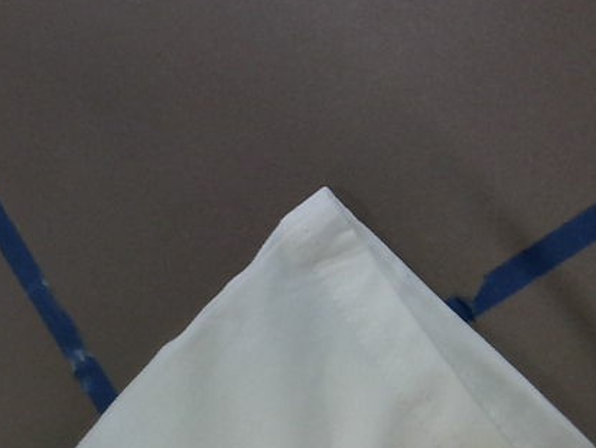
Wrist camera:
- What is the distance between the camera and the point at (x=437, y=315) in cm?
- 22.3 centimetres
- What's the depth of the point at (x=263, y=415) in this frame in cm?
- 23.0 centimetres
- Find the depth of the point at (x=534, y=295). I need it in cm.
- 22.4 centimetres
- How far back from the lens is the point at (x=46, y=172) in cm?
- 25.1 centimetres
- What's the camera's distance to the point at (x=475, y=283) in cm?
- 22.7 centimetres
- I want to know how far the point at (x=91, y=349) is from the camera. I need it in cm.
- 24.6 centimetres
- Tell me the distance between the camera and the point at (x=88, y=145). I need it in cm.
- 24.9 centimetres
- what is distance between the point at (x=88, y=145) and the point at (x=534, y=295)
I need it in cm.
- 16.7 centimetres
